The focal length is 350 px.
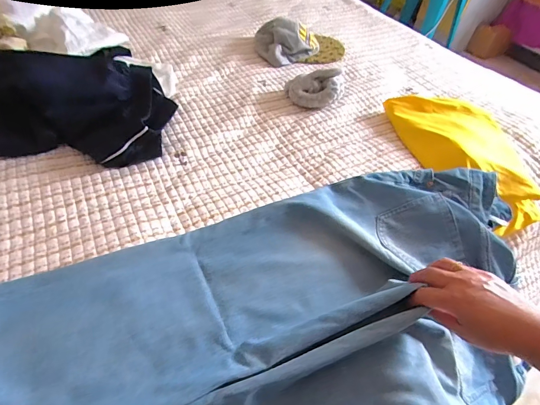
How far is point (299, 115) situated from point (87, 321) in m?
0.553

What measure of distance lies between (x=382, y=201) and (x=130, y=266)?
15.02 inches

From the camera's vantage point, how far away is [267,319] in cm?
43.4

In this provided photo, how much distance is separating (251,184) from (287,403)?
1.080 feet

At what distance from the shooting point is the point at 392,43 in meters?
1.067

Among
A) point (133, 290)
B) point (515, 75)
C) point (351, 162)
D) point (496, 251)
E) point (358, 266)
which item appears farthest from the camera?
point (515, 75)

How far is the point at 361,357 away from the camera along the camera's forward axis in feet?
1.310

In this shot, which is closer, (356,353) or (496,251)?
(356,353)

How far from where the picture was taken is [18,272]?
428 millimetres

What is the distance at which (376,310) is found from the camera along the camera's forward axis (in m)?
0.416

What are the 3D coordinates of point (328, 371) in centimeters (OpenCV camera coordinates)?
(6.7, 19.1, 39.3)

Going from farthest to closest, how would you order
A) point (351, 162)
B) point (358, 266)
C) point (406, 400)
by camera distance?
point (351, 162) → point (358, 266) → point (406, 400)

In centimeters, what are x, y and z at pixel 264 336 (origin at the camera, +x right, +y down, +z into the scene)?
(-0.7, 16.6, 42.9)

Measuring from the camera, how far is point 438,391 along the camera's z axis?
0.396 meters

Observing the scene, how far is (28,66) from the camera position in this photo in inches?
21.29

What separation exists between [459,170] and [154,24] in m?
0.907

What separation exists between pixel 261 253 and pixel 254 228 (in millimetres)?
40

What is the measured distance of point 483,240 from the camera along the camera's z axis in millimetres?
532

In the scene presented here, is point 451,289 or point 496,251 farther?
point 496,251

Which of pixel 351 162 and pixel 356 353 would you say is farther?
pixel 351 162

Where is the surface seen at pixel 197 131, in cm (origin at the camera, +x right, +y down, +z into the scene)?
(-14.1, -13.9, 67.7)

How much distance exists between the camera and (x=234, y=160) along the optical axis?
63.3cm

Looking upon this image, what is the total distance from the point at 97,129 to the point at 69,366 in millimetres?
384
